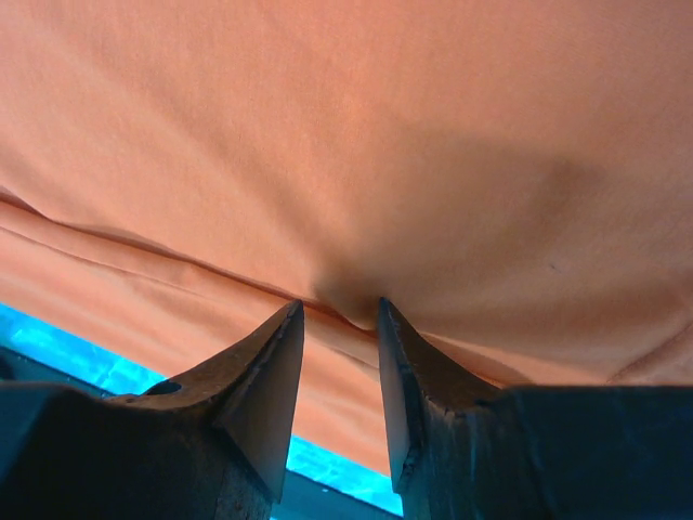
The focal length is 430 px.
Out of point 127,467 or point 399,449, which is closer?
point 127,467

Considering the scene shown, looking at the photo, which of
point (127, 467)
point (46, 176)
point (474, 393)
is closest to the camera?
point (127, 467)

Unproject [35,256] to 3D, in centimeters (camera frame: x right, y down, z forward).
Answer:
(-15.7, -0.1, 20.7)

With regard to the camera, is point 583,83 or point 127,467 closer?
point 127,467

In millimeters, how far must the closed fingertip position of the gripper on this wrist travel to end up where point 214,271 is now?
57

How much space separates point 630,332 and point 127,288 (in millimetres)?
199

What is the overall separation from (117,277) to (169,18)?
0.13 meters

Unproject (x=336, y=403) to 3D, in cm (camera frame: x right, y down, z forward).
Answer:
(-0.9, 6.8, 19.7)

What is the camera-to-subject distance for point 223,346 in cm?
20.2

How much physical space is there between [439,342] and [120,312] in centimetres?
16.5

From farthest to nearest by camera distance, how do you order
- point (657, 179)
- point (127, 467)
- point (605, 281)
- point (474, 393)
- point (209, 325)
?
point (209, 325), point (605, 281), point (657, 179), point (474, 393), point (127, 467)

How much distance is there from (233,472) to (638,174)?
101 mm

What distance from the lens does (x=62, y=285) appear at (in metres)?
0.22

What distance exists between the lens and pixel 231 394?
2.86 inches

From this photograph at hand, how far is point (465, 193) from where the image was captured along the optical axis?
0.360ft

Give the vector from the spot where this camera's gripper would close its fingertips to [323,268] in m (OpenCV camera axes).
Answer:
(-0.005, -0.015, -0.005)

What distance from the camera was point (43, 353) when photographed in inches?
12.37

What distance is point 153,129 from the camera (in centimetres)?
13.1

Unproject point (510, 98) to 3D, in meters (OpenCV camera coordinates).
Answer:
(0.034, -0.035, 0.092)

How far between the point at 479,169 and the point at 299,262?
7.0 centimetres

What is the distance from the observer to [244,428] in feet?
0.25

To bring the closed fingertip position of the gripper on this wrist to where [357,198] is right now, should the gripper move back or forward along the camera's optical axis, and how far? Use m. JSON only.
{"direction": "back", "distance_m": 0.028}

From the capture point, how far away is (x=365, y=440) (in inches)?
8.37

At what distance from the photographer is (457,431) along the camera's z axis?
0.155 ft

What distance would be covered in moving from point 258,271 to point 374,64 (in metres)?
0.09

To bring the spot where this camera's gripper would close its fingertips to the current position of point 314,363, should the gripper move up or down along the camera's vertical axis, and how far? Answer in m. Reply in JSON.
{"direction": "down", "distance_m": 0.027}

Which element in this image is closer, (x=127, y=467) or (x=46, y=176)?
(x=127, y=467)
